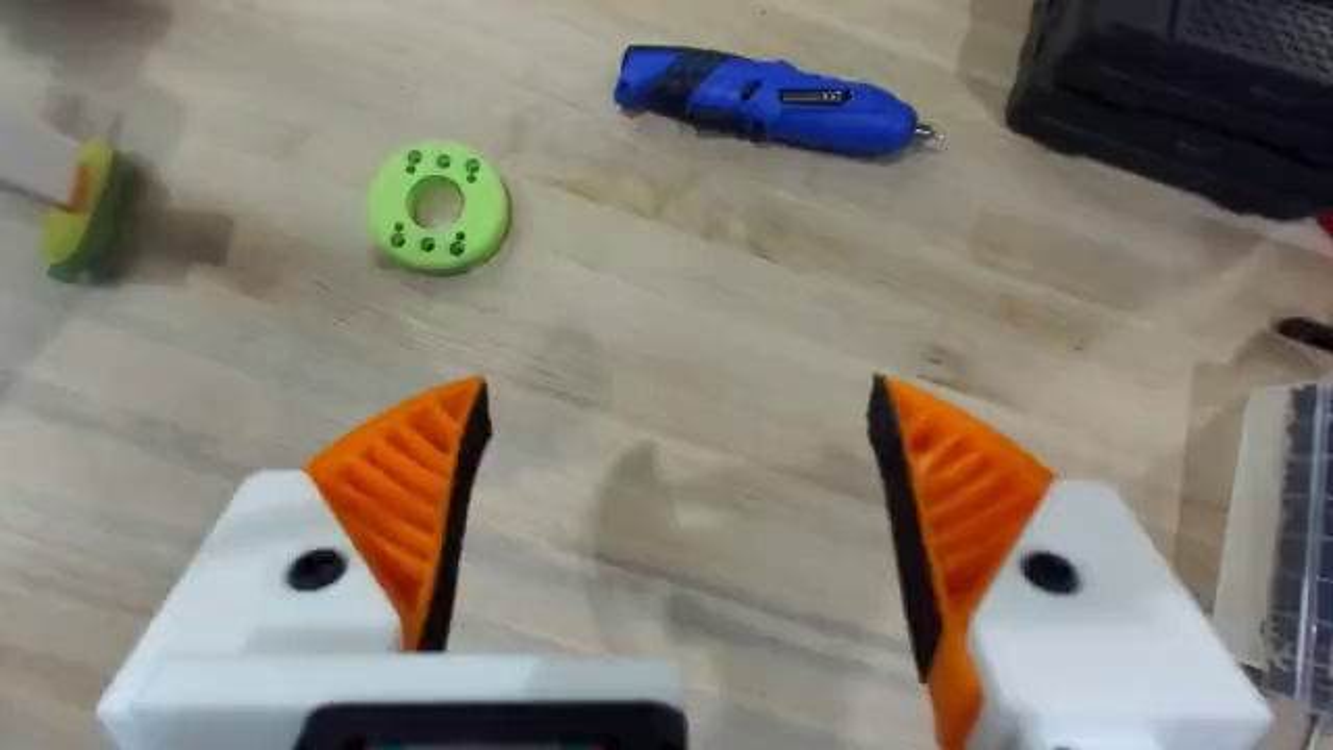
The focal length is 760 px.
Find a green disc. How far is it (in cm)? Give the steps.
Location: (446, 248)
Endpoints: (371, 208), (509, 208)
Size in the image = 509 - 371 = 138 px
True size: about 8.9 cm
Depth = focal length * true size / size in the image = 760 * 8.9 / 138 = 49.0 cm
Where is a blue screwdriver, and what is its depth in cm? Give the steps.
Location: (757, 101)
Endpoints: (773, 141), (785, 63)
Size in the image = sqrt((785 - 773)^2 + (141 - 63)^2) = 79 px
True size: about 5.1 cm
Depth = focal length * true size / size in the image = 760 * 5.1 / 79 = 49.1 cm
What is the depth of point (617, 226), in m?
0.528
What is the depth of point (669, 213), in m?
0.532
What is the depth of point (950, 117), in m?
0.556
